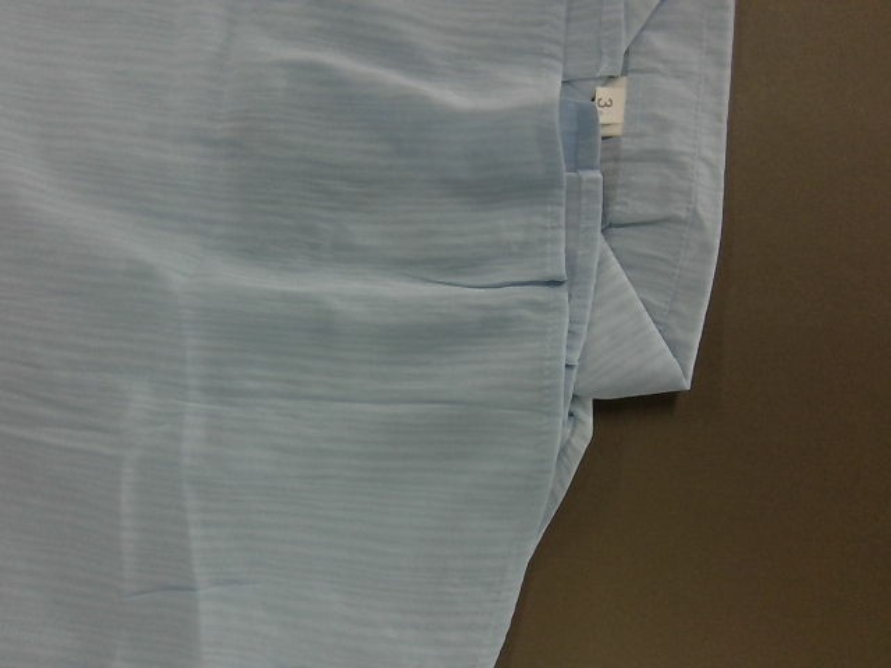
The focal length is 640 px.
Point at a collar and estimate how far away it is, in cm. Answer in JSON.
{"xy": [668, 280], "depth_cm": 25.3}
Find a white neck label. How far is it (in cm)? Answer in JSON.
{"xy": [610, 107], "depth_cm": 26.2}
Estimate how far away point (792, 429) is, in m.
0.245
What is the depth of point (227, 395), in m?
0.268
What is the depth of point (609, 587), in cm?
24.8
